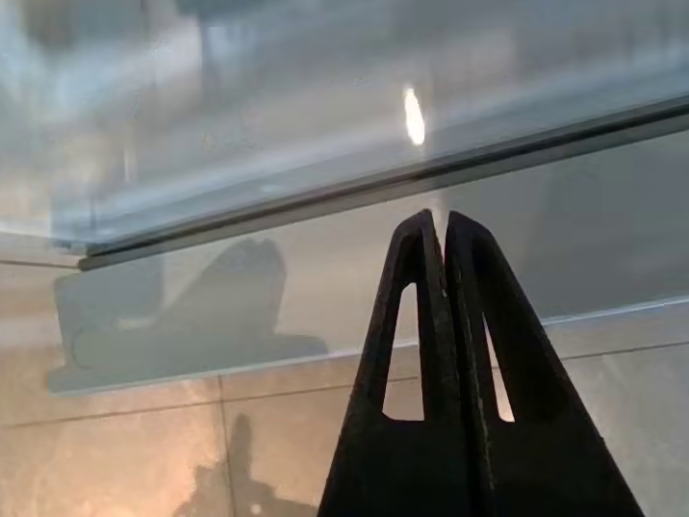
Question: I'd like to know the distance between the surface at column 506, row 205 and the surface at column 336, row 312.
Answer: 8.1 cm.

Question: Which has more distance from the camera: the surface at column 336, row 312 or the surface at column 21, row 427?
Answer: The surface at column 21, row 427.

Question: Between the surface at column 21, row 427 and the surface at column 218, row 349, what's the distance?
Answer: 154.5 cm.

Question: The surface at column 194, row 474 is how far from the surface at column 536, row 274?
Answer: 126.1 cm.

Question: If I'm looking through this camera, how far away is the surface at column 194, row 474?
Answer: 133.2 cm.

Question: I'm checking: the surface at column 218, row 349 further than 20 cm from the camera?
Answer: Yes.

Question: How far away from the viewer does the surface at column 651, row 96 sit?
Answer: 19.8 cm.

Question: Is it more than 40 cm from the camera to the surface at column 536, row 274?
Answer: No.

